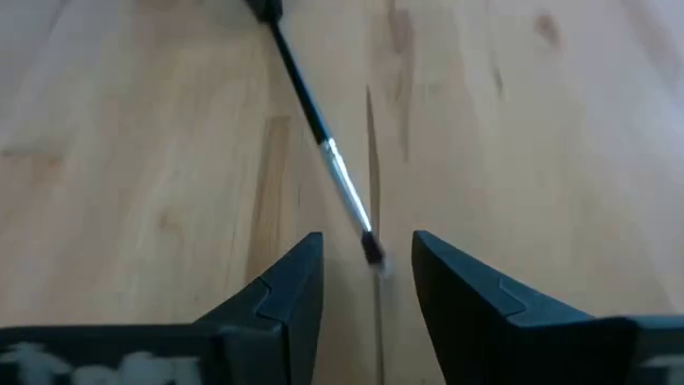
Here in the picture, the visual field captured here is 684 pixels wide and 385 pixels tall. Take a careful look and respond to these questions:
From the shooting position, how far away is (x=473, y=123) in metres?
0.136

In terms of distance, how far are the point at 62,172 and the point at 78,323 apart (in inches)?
2.63

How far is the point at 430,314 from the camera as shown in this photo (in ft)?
0.302

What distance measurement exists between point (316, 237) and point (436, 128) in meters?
0.068

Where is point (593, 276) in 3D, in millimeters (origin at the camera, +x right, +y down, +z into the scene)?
(77, 25, 106)

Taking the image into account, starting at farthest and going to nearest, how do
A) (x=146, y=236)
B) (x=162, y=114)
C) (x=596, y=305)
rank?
(x=162, y=114) → (x=146, y=236) → (x=596, y=305)

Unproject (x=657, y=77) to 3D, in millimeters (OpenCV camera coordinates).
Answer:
(126, -46, 138)

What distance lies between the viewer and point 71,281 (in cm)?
12.1

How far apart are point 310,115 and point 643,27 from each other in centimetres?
15.0

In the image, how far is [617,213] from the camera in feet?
0.376

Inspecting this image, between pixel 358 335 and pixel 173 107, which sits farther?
pixel 173 107

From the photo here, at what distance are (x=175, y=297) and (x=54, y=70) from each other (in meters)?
0.145

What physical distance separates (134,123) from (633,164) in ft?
0.646

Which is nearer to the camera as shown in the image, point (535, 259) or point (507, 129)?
point (535, 259)

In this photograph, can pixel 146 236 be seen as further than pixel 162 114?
No

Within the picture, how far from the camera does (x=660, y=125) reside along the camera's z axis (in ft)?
0.421

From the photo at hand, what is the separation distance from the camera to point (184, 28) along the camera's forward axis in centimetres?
18.1

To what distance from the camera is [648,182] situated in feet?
0.389

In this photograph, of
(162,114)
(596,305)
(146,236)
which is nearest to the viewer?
(596,305)

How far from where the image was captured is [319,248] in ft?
0.308

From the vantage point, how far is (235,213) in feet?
0.419

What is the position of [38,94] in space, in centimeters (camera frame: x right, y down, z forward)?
(-14.7, -4.7, 16.8)

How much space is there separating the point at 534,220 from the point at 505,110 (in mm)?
47
